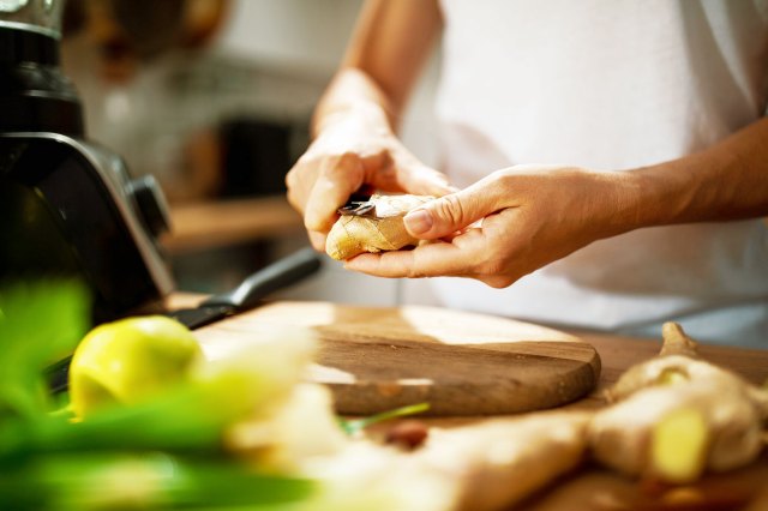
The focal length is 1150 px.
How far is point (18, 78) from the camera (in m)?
0.85
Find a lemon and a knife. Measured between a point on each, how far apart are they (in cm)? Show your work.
Lemon: at (130, 361), depth ≈ 61.1 cm
Knife: at (223, 302), depth ≈ 89.8 cm
Offset in the image plane ≈ 2.2 cm
Depth offset = 89.8 − 61.1 = 28.7 cm
Straight-line distance = √(offset in the image plane² + depth offset²) = √(2.2² + 28.7²) = 28.8 cm
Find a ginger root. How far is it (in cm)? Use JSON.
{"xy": [373, 227], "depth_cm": 78.9}
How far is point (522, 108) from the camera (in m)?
1.02
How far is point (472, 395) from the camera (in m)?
0.68
